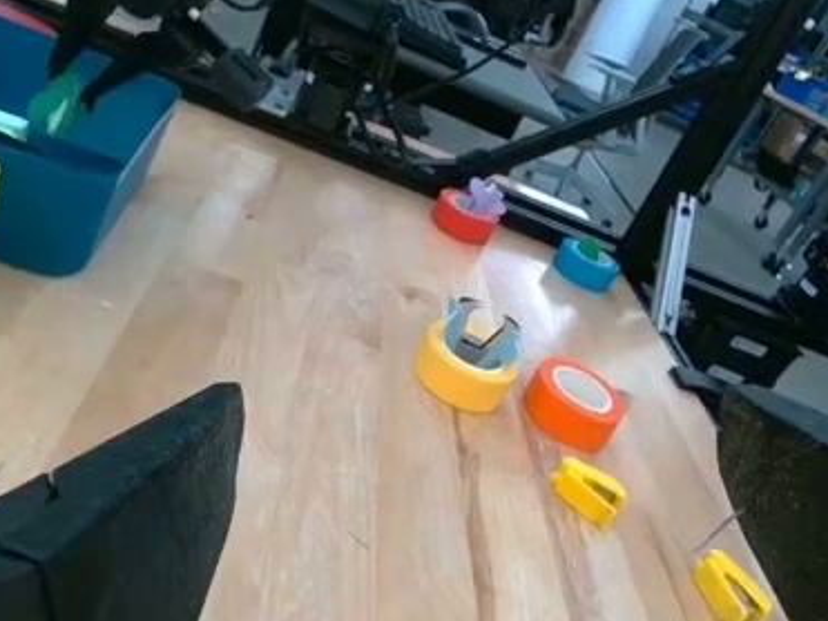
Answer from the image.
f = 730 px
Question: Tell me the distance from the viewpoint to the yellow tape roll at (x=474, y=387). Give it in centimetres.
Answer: about 42.9 centimetres

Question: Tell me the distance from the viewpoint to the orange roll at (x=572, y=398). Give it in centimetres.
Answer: about 44.7 centimetres

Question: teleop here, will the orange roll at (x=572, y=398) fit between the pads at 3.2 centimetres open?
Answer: no

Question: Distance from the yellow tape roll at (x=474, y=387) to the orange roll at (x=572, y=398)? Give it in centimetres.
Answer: about 6.6 centimetres

